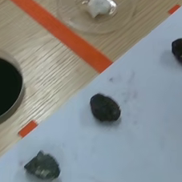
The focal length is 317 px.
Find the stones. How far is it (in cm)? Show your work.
Pixel: (105, 107)
Edge pixels: (90, 107), (119, 107)
Apparent span = 119 - 90 = 29 px
Physical span ≈ 2.6 cm
Distance = focal length · physical span / apparent span = 317 · 2.6 / 29 = 28.4 cm
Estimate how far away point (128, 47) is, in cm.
33.5
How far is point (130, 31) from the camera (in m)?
0.35
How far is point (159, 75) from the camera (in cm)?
31.3
